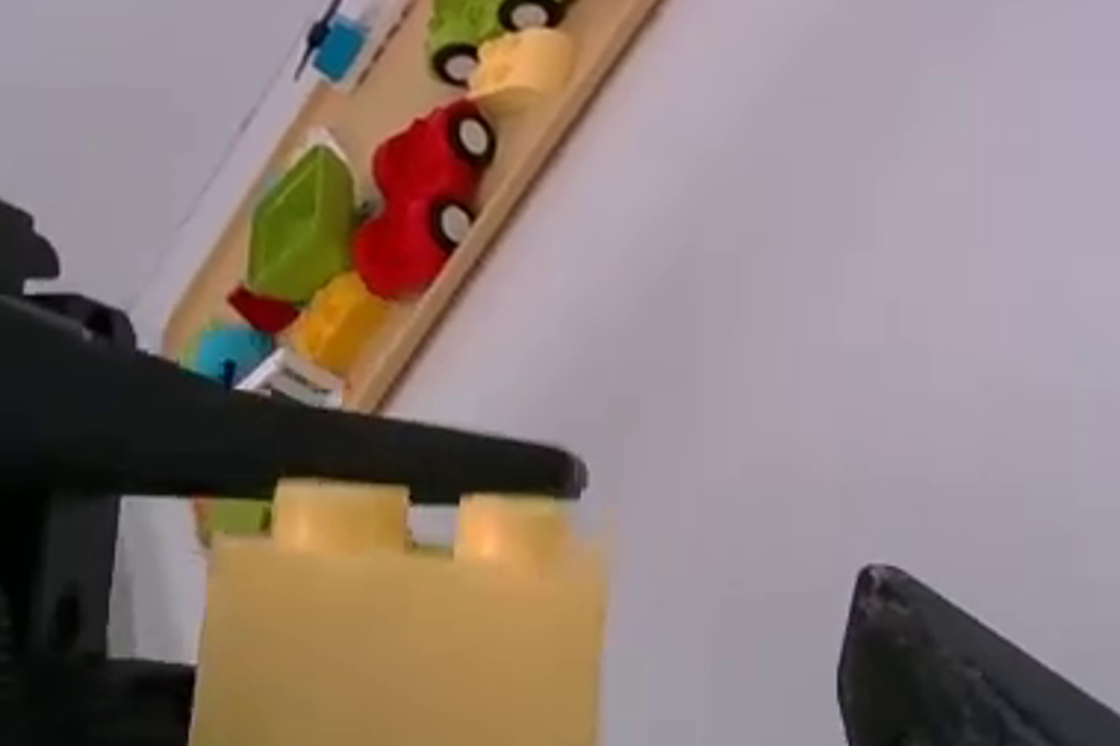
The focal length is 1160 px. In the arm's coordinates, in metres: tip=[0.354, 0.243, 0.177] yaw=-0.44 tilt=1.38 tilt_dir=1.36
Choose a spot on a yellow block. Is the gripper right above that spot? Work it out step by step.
Yellow block: at (396, 688)
Spot straight below the gripper: (424, 638)
Gap right in the image ≈ -0.001 m
Gap up in the image ≈ -0.004 m
Image right, in the arm's axes = (cos(yaw), sin(yaw)) = (cos(-0.44), sin(-0.44)) = (0.905, -0.426)
Image up, in the arm's axes = (-sin(yaw), cos(yaw)) = (0.426, 0.905)
Move = gap right × image right + gap up × image up = -0.001 × (0.905, -0.426) + (-0.004) × (0.426, 0.905) = (-0.003, -0.003) m
New position = tip + move = (0.354, 0.243) + (-0.003, -0.003) = (0.351, 0.240) m
Length of the move = √((-0.003)² + (-0.003)²) = 0.004 m
Lined up (within 0.02 m)? 0.004 < 0.02, so yes
